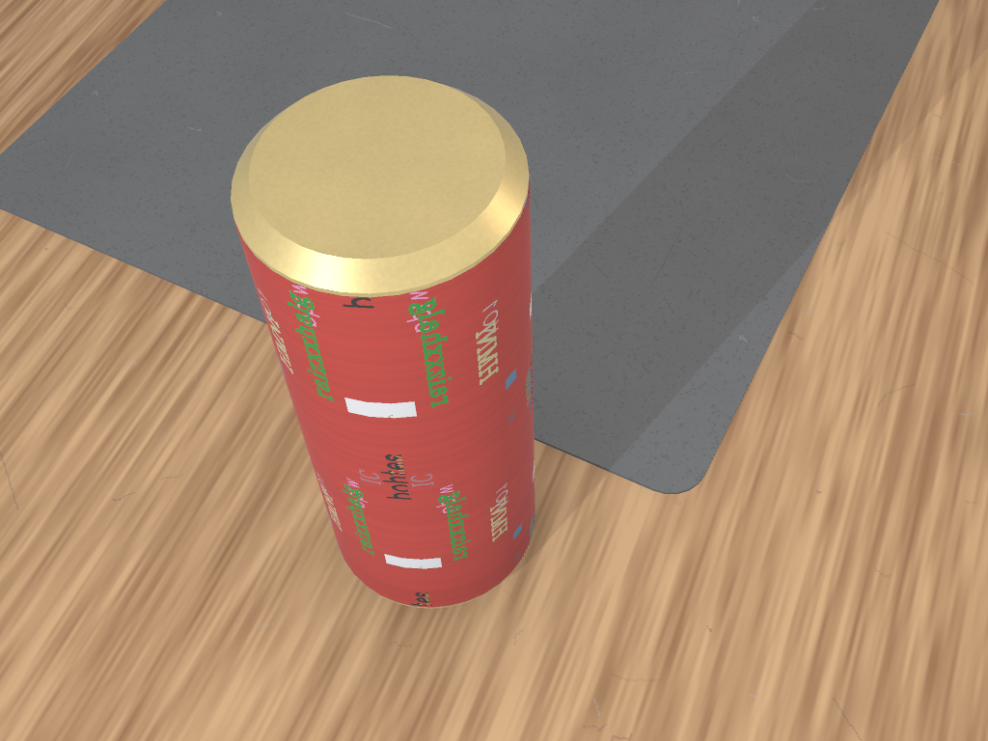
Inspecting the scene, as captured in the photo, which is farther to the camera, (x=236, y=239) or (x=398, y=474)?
(x=236, y=239)

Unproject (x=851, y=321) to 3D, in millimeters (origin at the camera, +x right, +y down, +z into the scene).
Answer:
(107, -15, 345)

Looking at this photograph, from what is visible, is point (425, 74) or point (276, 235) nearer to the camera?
point (276, 235)

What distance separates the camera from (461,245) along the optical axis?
0.630 ft

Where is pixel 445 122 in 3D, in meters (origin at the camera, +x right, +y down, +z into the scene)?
(-0.009, -0.045, 0.207)

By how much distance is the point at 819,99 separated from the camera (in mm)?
400

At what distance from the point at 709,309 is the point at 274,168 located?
7.10 inches

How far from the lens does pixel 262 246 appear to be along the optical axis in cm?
19.5

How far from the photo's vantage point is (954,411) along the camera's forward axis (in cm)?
32.6

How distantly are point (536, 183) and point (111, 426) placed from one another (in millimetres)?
155

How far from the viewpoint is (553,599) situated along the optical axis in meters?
0.30

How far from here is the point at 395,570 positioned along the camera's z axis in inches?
10.91

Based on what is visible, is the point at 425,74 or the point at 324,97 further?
the point at 425,74

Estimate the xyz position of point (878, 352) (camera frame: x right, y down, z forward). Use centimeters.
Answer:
(11.3, -0.5, 33.8)

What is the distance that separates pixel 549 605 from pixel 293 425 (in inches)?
3.59

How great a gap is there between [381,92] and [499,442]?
0.08 m

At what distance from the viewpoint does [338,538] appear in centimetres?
29.0

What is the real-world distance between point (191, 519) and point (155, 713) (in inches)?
2.10

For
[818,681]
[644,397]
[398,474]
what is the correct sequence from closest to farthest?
[398,474] < [818,681] < [644,397]

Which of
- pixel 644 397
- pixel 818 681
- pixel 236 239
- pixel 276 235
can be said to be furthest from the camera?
pixel 236 239

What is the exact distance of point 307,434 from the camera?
0.25 meters

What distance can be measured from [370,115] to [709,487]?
15.4 cm

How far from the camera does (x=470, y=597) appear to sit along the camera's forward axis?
0.29 meters
